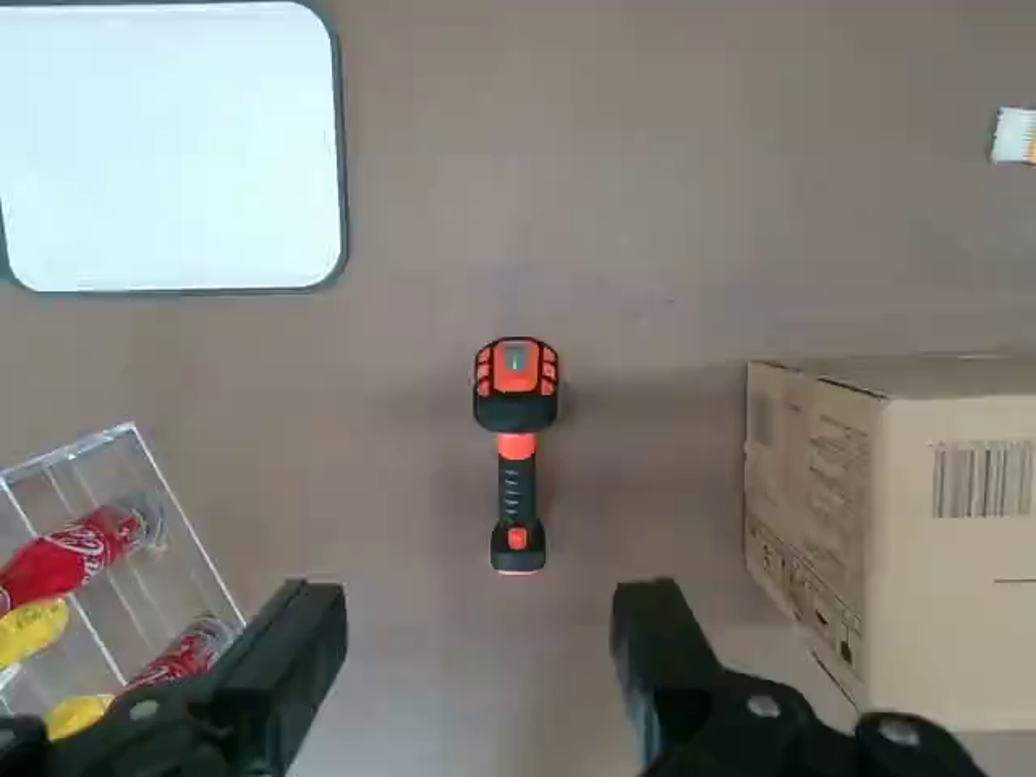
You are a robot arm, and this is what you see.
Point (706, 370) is 0.0 cm above the table.
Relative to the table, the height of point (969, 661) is 23.0 cm.
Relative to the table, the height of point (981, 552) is 23.1 cm.
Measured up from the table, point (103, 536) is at 8.2 cm.
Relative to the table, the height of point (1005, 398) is 23.2 cm.
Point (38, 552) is 12.8 cm above the table.
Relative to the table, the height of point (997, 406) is 23.3 cm.
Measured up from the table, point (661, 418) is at 0.0 cm.
